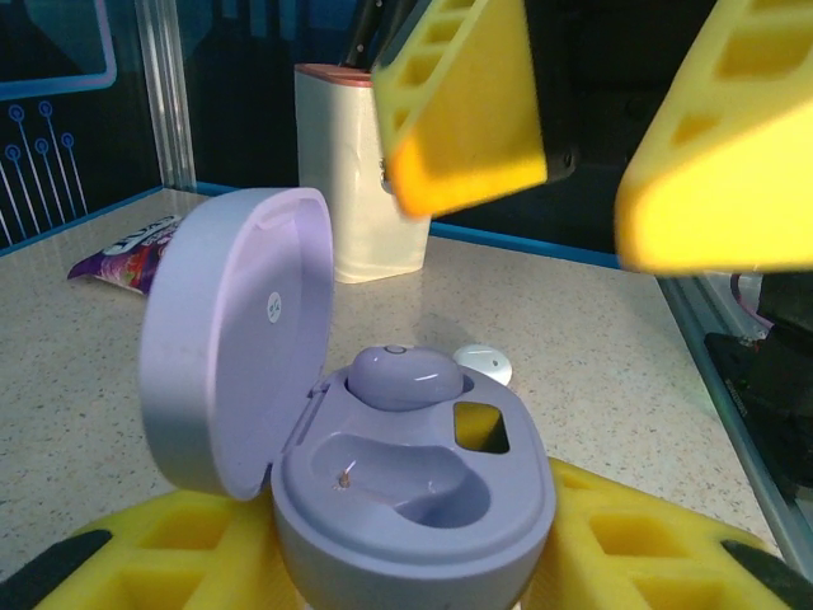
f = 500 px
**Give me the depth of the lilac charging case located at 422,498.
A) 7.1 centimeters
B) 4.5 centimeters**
A

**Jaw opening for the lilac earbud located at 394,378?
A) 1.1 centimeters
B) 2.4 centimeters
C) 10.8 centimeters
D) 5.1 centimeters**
A

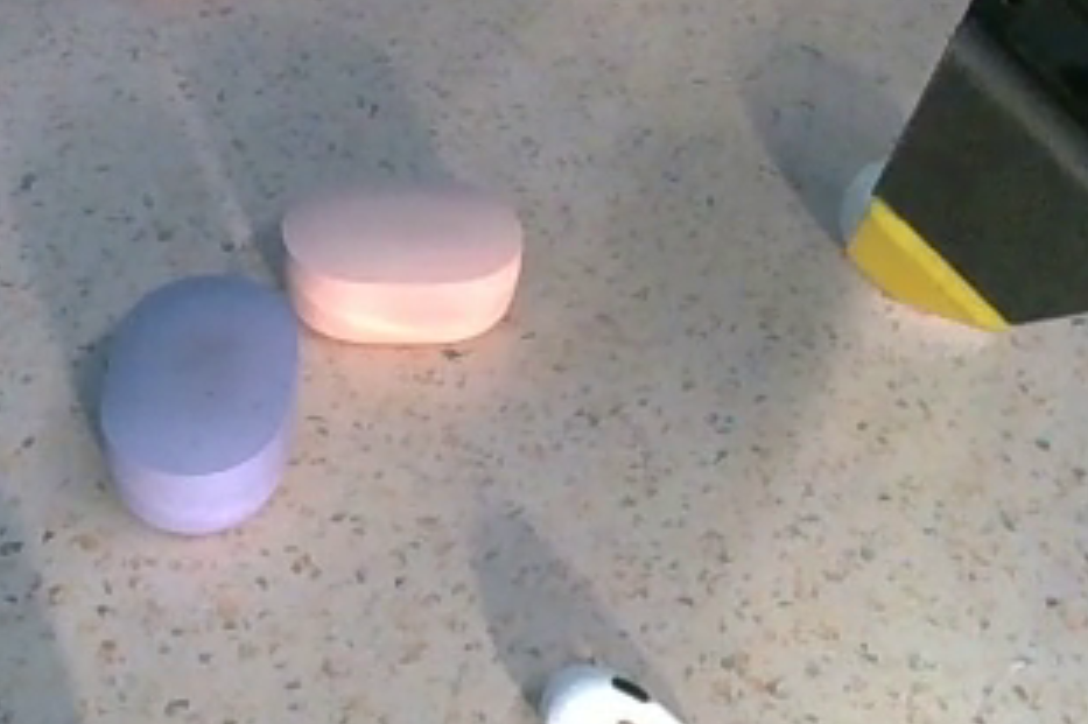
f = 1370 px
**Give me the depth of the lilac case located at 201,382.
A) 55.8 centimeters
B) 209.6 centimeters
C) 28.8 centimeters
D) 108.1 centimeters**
C

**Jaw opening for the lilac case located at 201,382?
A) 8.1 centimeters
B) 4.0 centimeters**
B

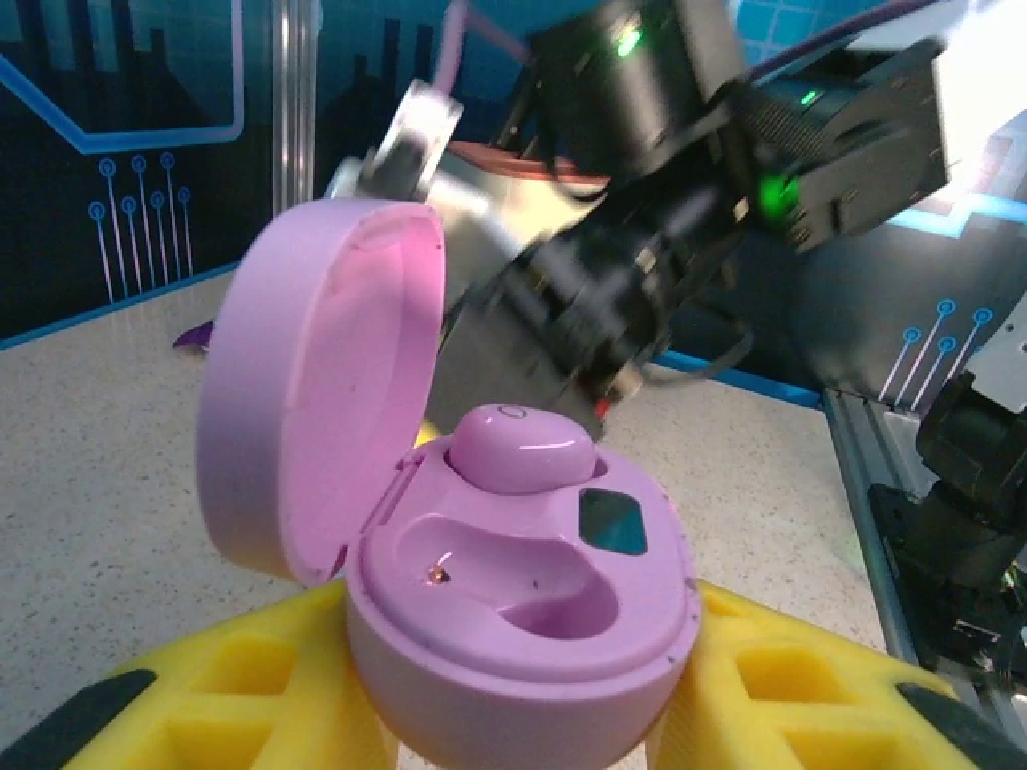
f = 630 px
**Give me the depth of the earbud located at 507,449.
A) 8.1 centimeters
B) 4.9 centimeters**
A

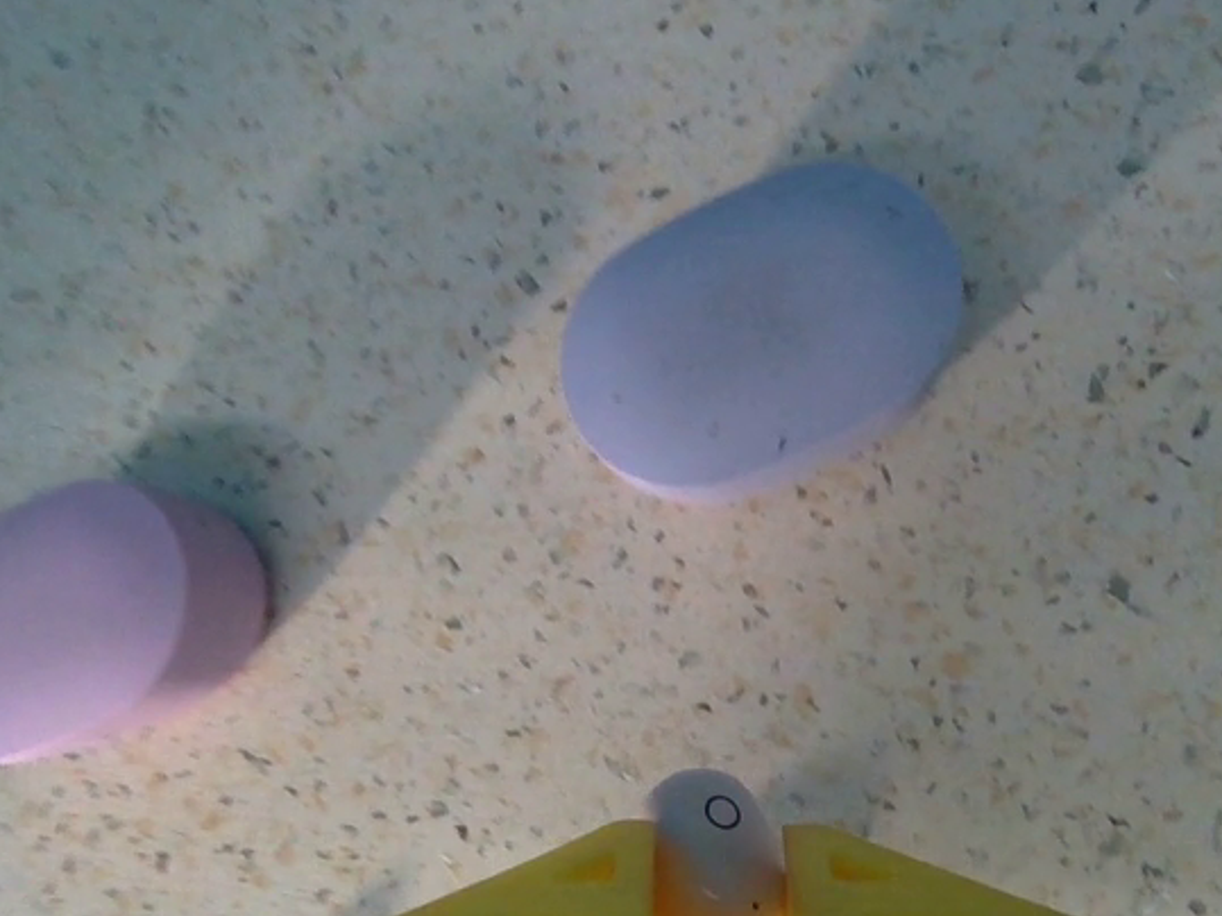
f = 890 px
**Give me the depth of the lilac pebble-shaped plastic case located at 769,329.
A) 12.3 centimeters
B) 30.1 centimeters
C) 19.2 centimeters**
A

